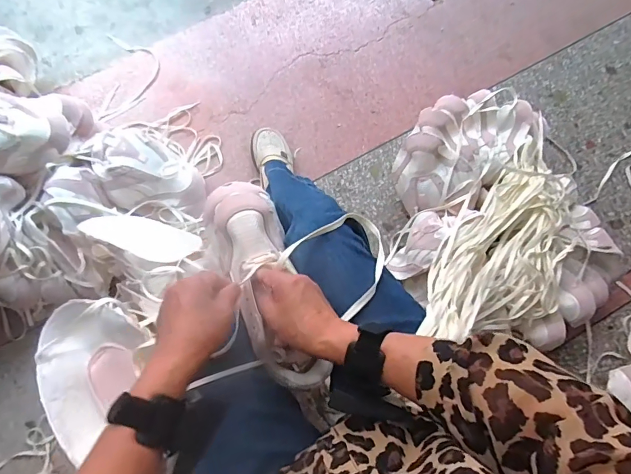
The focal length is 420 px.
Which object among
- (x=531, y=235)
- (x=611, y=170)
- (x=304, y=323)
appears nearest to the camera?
(x=304, y=323)

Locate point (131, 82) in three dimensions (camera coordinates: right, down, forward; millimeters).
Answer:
(-488, -411, 1106)

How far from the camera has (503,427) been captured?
0.30m

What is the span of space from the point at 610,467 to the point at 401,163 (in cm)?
75.1

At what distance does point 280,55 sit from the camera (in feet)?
3.73

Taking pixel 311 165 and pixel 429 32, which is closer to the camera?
pixel 311 165

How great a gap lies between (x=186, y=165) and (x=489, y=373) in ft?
2.80

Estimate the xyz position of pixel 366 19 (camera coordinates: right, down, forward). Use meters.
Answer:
(0.148, -0.626, 1.201)

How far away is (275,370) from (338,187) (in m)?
0.61

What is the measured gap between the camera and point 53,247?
83.2 centimetres

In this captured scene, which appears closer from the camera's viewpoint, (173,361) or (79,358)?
(173,361)

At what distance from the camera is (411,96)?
1.12 metres

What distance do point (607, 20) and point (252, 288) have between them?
5.143 ft

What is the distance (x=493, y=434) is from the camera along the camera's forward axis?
0.30 metres

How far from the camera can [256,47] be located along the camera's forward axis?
114.8cm

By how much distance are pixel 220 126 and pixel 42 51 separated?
23.47 inches

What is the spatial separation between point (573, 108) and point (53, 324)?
1.35m

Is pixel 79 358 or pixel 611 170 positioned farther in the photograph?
pixel 611 170

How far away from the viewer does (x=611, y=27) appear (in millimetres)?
1366

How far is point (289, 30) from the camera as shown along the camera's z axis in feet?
3.85

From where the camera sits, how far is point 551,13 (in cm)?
127.5

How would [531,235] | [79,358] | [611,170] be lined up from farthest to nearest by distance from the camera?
[611,170], [531,235], [79,358]

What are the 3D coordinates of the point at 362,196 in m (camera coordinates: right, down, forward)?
(0.116, -0.100, 1.019)
